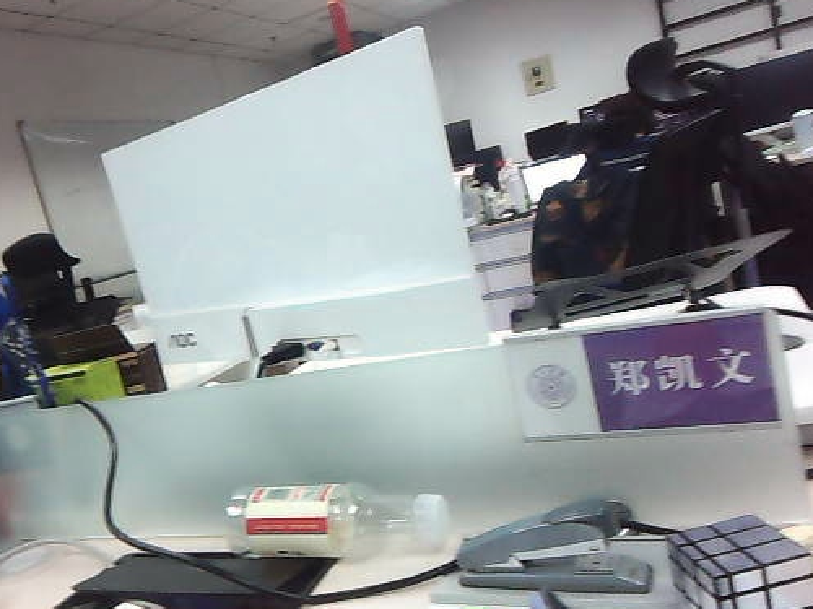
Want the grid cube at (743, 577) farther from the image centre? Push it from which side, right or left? Left.
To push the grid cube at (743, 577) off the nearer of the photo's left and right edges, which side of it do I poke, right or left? Left.
